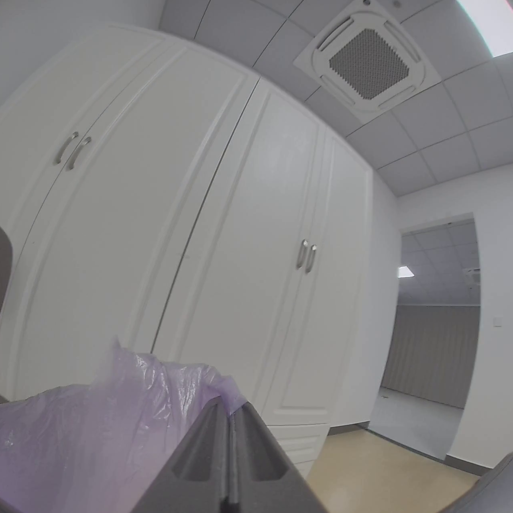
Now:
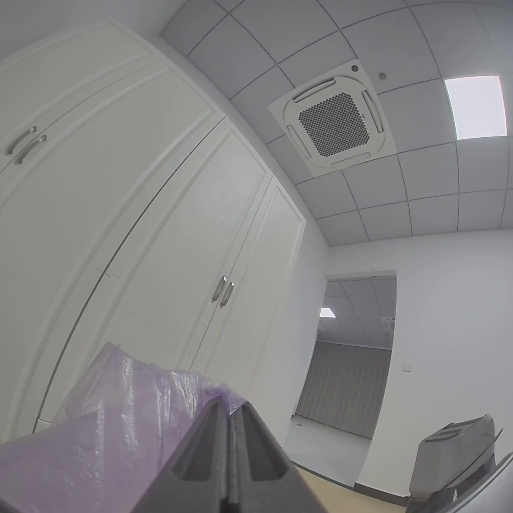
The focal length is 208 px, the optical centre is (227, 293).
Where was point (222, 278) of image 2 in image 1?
[303, 243]
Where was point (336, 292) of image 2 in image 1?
[411, 248]
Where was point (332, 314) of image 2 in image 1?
[410, 273]
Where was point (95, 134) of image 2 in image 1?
[138, 124]
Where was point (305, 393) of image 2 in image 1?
[389, 363]
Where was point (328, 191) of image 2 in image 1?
[382, 137]
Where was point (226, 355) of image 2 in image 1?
[318, 325]
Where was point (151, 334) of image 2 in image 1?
[241, 311]
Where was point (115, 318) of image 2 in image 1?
[202, 301]
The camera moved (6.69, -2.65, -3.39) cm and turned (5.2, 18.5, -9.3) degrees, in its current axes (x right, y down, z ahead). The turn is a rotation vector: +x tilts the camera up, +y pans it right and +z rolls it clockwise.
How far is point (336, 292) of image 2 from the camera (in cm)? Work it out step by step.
In image 1: (411, 248)
Lens distortion: too large to triangulate
Depth ≈ 381.3 cm
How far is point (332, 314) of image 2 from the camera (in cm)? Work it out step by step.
In image 1: (410, 273)
Lens distortion: too large to triangulate
Depth ≈ 469.1 cm
